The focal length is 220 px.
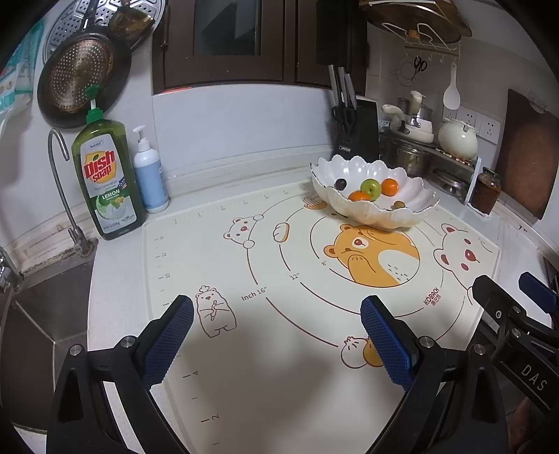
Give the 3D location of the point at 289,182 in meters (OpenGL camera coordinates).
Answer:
(0.031, 0.137, -0.527)

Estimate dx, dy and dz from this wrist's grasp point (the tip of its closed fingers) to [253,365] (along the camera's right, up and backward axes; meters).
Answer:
(-0.023, -0.091, -0.052)

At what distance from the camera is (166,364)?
7.1cm

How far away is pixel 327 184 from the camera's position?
476mm

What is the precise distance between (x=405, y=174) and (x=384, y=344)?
0.52 metres

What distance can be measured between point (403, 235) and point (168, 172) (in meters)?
0.52

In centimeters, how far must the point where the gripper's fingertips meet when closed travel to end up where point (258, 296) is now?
13.1

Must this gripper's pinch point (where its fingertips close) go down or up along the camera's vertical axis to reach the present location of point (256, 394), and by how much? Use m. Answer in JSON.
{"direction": "down", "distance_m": 0.109}

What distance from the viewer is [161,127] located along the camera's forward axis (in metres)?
0.38

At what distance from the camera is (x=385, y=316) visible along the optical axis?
0.09 metres

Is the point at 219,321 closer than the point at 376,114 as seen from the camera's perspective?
Yes

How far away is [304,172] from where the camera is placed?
1.951ft

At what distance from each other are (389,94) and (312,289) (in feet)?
2.85

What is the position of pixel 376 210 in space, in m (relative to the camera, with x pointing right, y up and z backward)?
(0.154, 0.042, -0.308)

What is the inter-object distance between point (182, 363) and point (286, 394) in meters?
0.11

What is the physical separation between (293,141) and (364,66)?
1.683ft

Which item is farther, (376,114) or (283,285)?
(376,114)

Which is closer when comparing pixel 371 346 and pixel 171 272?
pixel 371 346

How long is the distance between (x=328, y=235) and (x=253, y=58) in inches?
20.33

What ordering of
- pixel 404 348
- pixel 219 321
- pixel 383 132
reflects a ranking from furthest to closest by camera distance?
pixel 383 132
pixel 219 321
pixel 404 348

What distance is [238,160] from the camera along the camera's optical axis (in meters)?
0.52

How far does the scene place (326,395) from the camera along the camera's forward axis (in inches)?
6.15

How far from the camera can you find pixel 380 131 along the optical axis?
25.88 inches

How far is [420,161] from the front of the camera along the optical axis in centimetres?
59.5

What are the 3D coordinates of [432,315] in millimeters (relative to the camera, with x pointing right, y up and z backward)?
(206, -103, -216)

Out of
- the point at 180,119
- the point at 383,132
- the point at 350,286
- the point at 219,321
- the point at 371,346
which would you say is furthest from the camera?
the point at 383,132

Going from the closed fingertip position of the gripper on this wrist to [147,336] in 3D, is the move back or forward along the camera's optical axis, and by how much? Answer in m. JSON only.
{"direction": "back", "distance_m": 0.061}
